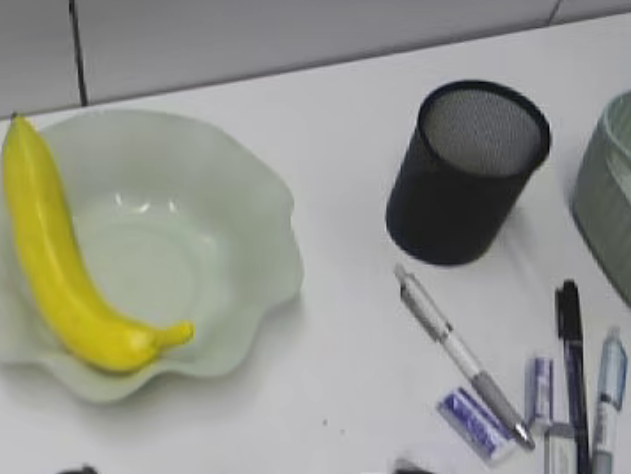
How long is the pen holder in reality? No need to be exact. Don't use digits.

Five inches.

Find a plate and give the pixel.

(252, 286)

